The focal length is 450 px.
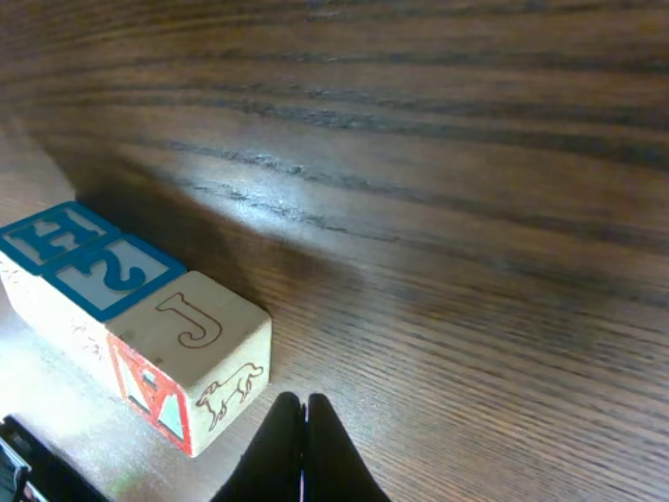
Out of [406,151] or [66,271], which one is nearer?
[406,151]

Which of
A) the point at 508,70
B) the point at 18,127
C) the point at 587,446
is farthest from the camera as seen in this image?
the point at 18,127

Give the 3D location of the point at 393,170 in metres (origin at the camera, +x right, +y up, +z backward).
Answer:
(0.010, 0.014, -0.080)

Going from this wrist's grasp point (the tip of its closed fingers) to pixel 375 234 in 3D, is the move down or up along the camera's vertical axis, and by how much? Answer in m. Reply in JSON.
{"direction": "up", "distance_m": 0.038}

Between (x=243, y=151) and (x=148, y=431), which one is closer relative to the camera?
(x=243, y=151)

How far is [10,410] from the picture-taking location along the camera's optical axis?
457 millimetres

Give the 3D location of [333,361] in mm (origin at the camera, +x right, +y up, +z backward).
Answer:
(0, -28, -113)

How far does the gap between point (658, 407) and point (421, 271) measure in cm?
4.2

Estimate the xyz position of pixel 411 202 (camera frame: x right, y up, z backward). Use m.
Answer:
(0.013, 0.008, -0.081)

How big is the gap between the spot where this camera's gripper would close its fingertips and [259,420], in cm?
6.1

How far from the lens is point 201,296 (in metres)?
0.120

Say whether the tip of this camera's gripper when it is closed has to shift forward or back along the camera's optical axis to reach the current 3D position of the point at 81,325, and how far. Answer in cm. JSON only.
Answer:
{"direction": "forward", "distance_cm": 2.0}

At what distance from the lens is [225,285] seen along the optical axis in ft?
0.408

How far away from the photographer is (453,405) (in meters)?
0.098

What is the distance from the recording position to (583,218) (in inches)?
2.64

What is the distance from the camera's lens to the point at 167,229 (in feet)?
0.417

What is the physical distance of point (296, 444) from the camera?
0.074 meters

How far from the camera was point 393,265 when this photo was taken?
8.9 cm

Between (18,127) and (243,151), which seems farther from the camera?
(18,127)

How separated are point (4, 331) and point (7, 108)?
0.222m

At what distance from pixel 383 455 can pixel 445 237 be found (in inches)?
2.69

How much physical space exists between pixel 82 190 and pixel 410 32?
0.406 feet

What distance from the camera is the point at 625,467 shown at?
8.2 cm

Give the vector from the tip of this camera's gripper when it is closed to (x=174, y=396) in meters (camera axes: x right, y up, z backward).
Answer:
(-0.029, 0.001, -0.005)

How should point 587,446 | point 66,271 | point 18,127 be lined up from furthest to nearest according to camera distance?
1. point 18,127
2. point 66,271
3. point 587,446

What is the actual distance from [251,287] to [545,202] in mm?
74
